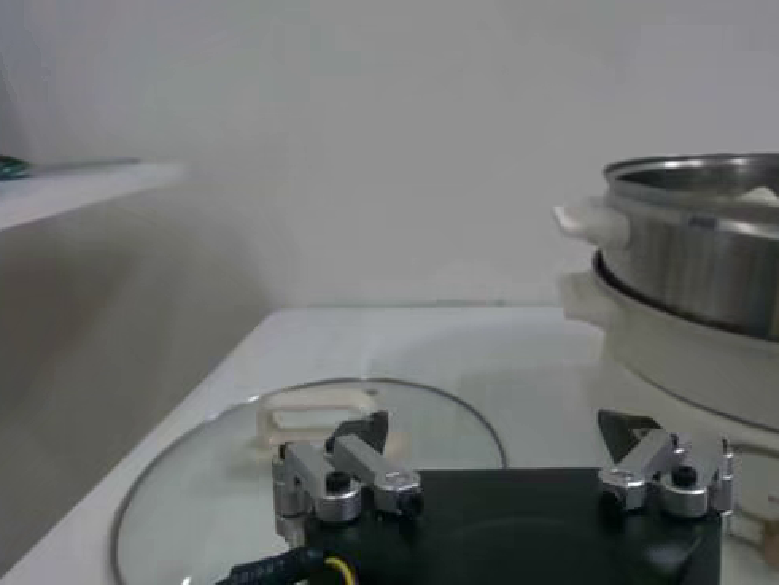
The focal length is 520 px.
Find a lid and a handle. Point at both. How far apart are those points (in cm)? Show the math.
Lid: pixel (196, 525), depth ≈ 35.8 cm
Handle: pixel (592, 221), depth ≈ 35.3 cm
Difference in the image plane ≈ 34.3 cm
Depth difference = 35.8 − 35.3 = 0.5 cm
Straight-line distance = √(difference in the image plane² + depth difference²) = √(34.3² + 0.5²) = 34.3 cm
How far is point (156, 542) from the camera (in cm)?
34.5
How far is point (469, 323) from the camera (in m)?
0.688
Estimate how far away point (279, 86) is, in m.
0.650
